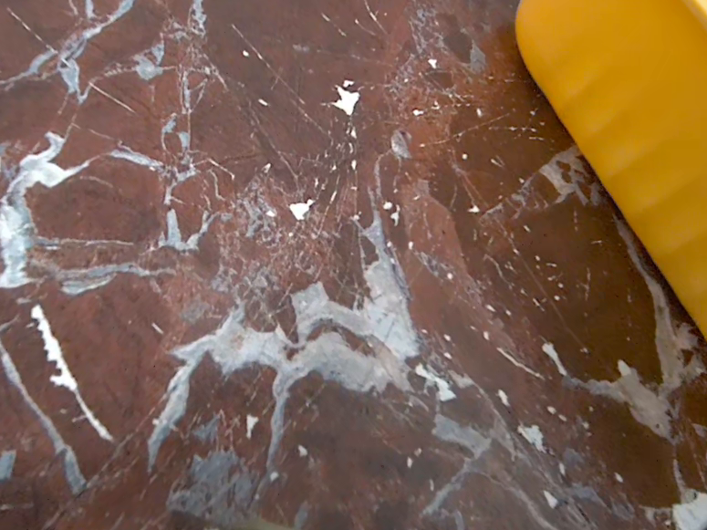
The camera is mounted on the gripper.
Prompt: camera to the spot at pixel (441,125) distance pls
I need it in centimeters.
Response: about 23.0 centimetres

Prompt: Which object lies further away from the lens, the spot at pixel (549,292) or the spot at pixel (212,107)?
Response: the spot at pixel (549,292)

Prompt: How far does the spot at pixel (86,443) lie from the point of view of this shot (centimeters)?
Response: about 12.2 centimetres

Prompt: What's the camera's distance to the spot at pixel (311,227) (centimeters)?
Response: about 17.8 centimetres

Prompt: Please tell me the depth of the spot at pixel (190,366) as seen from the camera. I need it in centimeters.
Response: about 14.2 centimetres

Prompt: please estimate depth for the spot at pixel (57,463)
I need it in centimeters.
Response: about 11.8 centimetres

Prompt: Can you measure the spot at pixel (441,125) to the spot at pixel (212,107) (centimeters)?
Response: about 9.0 centimetres

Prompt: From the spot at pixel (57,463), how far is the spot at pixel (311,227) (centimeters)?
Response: about 9.0 centimetres

